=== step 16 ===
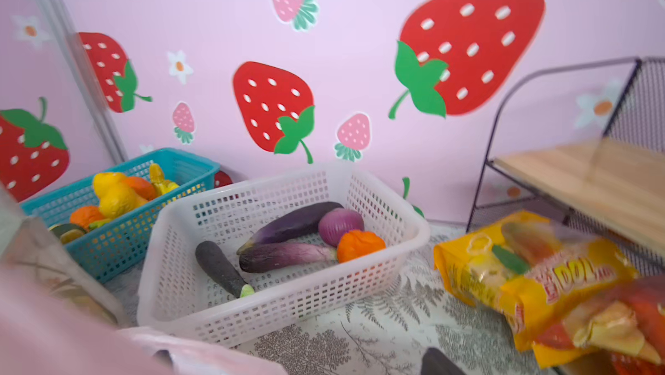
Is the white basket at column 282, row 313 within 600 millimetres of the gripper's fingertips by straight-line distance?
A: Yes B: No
A
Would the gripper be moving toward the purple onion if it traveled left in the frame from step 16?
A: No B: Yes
A
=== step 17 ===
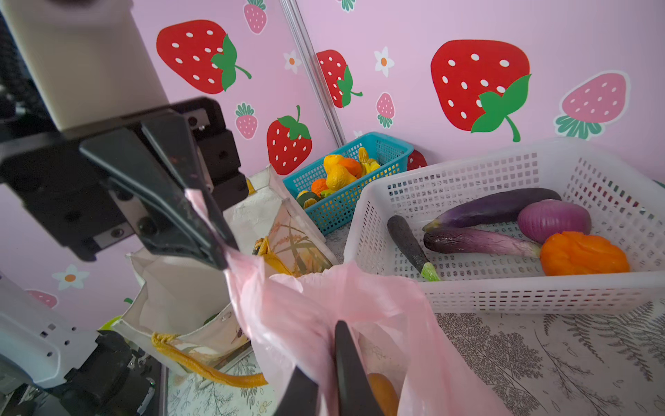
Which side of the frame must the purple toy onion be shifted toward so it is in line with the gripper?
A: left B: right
A
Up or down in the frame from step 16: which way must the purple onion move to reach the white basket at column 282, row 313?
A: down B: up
A
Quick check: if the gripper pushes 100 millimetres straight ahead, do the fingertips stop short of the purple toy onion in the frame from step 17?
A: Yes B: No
A
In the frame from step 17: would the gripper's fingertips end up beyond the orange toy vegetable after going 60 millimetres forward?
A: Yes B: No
B
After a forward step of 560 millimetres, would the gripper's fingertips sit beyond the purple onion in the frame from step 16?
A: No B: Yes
B
